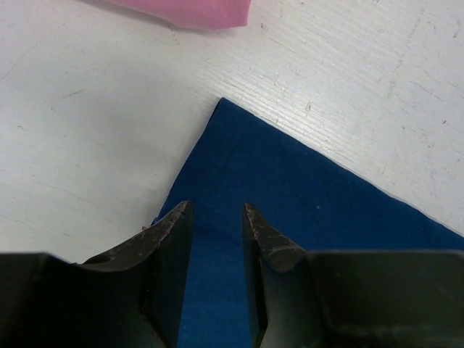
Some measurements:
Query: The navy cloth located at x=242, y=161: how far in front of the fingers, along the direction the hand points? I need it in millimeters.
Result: 61 mm
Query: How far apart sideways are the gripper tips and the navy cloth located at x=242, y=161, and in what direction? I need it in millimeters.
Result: 17 mm to the right
